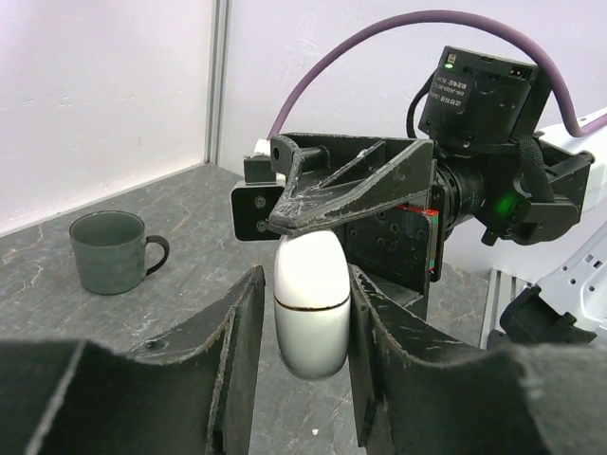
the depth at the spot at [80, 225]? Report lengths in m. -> 0.492 m
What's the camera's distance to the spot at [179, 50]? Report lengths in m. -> 0.772 m
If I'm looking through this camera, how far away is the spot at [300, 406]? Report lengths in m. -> 0.424 m
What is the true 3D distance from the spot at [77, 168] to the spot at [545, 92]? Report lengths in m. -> 0.724 m
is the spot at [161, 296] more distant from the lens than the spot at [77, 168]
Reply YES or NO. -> NO
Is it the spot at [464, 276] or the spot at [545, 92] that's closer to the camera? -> the spot at [545, 92]
